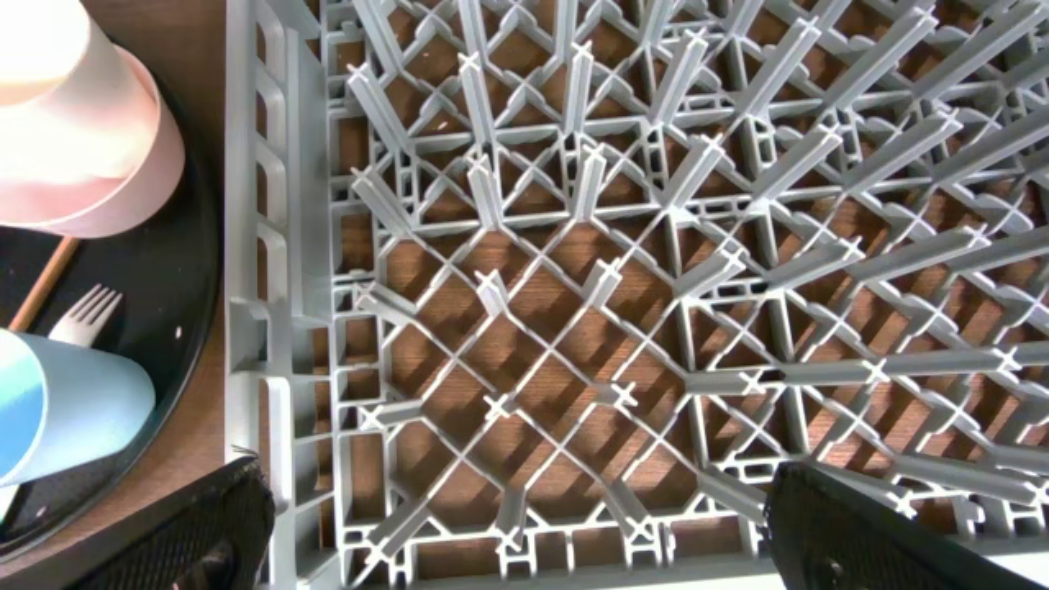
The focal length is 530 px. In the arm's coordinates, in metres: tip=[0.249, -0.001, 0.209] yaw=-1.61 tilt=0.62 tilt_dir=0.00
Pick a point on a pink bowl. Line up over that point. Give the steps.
Pink bowl: at (89, 210)
Going straight down, the gripper lands at: (531, 426)
Error right in the picture ≈ -0.233 m
Error up in the picture ≈ 0.109 m
Picture right, in the arm's axes = (cos(yaw), sin(yaw)) = (cos(-1.61), sin(-1.61)) = (-0.039, -0.999)
Picture up, in the arm's axes = (-sin(yaw), cos(yaw)) = (0.999, -0.039)
Move = error right × picture right + error up × picture up = -0.233 × (-0.039, -0.999) + 0.109 × (0.999, -0.039) = (0.118, 0.229) m
Target = tip + move = (0.249, -0.001) + (0.118, 0.229) = (0.367, 0.228) m
Length of the move = √(0.118² + 0.229²) = 0.258 m
Already lined up (within 0.02 m)? 0.258 ≥ 0.02, so no
